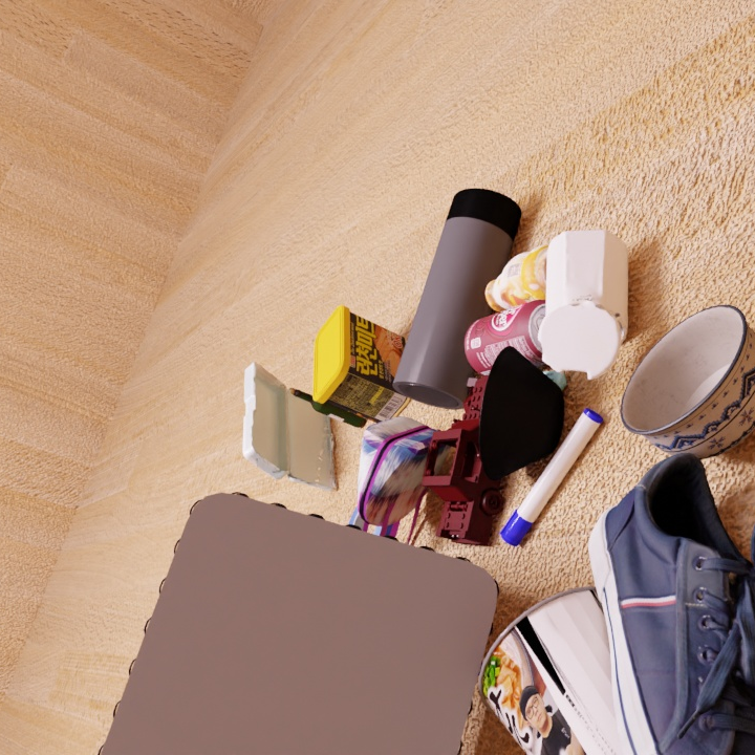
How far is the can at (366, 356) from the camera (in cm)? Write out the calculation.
Edge pixels: (347, 307), (347, 412)
Actual size ≈ 13.3 cm
Size in pixels = 412 − 307 = 105 px
Focal length ≈ 960 px
Depth = focal length × actual size ÷ size in pixels = 960 × 13.3 ÷ 105 = 121.6 cm
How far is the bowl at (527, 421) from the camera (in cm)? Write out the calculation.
Edge pixels: (512, 347), (493, 480)
Actual size ≈ 12.1 cm
Size in pixels = √((512 − 493)² + (480 − 347)²) = 134 px
Depth = focal length × actual size ÷ size in pixels = 960 × 12.1 ÷ 134 = 86.7 cm
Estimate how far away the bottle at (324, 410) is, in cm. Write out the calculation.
Edge pixels: (291, 392), (365, 425)
Actual size ≈ 10.6 cm
Size in pixels = √((365 − 291)² + (425 − 392)²) = 81 px
Depth = focal length × actual size ÷ size in pixels = 960 × 10.6 ÷ 81 = 125.6 cm
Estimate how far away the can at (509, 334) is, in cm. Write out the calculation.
Edge pixels: (463, 343), (540, 343)
Actual size ≈ 7.6 cm
Size in pixels = 540 − 463 = 77 px
Depth = focal length × actual size ÷ size in pixels = 960 × 7.6 ÷ 77 = 94.8 cm
